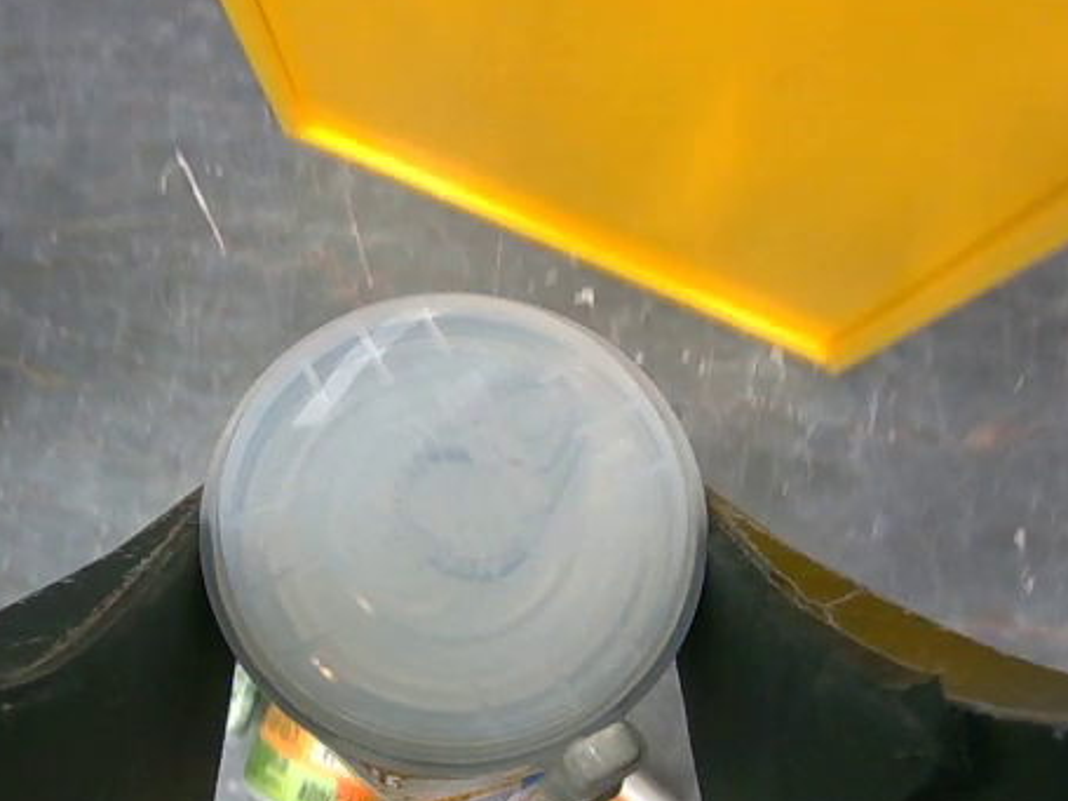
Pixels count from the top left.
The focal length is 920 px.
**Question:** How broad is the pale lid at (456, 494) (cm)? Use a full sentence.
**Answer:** A grasp on the pale lid at (456, 494) requires a jaw opening of about 6.4 centimetres.

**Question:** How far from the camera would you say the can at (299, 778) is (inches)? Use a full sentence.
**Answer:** From the lens, the can at (299, 778) is about 16.0 inches away.

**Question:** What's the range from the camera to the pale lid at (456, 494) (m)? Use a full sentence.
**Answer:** Measured from the camera, the pale lid at (456, 494) is 0.118 metres away.

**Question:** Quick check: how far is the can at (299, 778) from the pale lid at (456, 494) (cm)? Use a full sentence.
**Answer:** Taking depth into account, the can at (299, 778) and the pale lid at (456, 494) are 33.6 centimetres apart.

